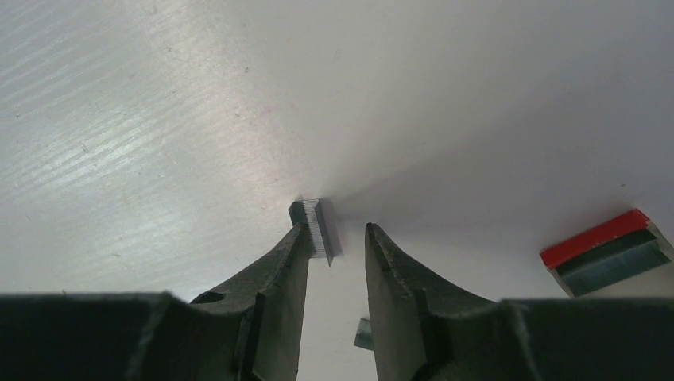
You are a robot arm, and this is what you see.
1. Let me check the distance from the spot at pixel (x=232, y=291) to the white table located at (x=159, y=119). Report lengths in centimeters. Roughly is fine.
roughly 11 cm
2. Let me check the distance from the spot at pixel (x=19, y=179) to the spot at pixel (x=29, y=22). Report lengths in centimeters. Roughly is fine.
roughly 9 cm
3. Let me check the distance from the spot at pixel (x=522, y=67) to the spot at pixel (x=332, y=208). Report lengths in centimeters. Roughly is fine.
roughly 9 cm
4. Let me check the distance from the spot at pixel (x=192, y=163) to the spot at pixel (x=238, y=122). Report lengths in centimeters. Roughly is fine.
roughly 3 cm
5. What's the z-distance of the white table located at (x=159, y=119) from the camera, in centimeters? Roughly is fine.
roughly 15 cm
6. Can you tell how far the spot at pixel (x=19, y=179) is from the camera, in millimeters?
roughly 184 mm
